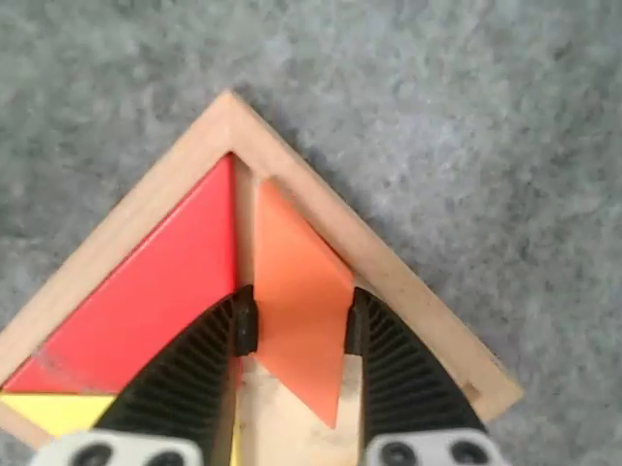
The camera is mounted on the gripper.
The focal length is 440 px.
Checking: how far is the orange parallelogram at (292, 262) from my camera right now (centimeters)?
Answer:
11.3
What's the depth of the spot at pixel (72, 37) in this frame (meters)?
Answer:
0.107
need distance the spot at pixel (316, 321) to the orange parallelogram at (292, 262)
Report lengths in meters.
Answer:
0.019
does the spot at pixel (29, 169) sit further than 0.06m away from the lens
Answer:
Yes
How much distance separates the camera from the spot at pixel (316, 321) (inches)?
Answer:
4.7
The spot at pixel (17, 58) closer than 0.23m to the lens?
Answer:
Yes
